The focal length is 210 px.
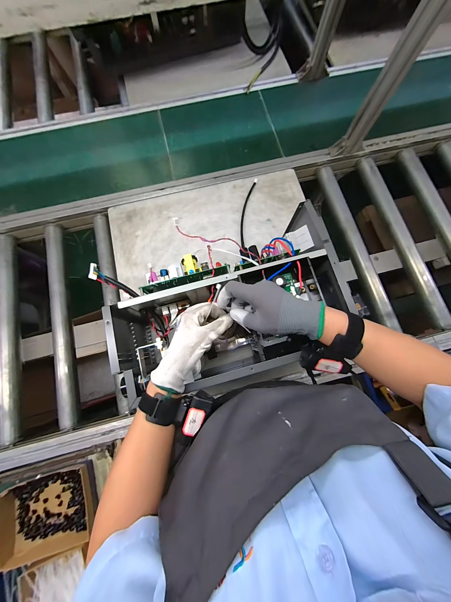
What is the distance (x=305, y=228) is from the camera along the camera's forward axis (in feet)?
1.574

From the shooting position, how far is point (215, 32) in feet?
2.591

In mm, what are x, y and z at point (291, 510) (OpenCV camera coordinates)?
(51, 161, 165)

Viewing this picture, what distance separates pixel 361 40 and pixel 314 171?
0.647 metres

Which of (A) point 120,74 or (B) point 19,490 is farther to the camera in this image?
(A) point 120,74

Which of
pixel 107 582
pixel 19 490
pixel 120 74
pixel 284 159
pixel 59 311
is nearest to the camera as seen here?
pixel 107 582

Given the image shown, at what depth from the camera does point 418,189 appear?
70.7cm

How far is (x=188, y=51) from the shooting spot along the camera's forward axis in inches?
32.01

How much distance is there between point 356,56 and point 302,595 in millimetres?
1361

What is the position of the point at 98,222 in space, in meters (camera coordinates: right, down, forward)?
(-0.389, -0.241, 0.653)

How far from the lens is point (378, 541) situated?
0.131 meters

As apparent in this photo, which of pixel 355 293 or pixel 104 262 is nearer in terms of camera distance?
pixel 104 262

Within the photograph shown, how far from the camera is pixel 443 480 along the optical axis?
161mm

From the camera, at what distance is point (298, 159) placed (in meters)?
0.686

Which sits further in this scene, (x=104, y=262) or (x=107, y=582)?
(x=104, y=262)

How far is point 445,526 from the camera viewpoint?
0.446ft

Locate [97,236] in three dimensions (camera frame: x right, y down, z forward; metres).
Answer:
(-0.386, -0.195, 0.646)

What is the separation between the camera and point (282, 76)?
0.756 m

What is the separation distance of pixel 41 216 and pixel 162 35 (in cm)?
77.1

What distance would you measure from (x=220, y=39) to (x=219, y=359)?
3.809 ft

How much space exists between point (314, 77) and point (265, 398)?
105.6 centimetres

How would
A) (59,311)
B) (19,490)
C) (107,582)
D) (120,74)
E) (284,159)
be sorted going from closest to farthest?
(107,582) → (19,490) → (59,311) → (284,159) → (120,74)

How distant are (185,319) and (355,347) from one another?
23.8 centimetres
